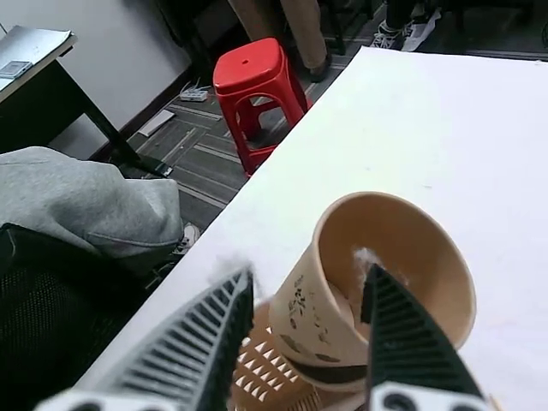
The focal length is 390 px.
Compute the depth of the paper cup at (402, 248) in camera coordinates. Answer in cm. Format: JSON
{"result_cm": 19.3}
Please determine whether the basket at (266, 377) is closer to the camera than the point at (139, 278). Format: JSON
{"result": true}
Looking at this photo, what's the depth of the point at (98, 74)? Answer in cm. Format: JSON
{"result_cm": 192.9}
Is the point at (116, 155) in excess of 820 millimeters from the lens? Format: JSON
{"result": true}
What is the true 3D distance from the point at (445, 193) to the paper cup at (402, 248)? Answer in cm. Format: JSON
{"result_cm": 27.5}
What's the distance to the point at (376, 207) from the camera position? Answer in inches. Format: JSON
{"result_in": 7.3}
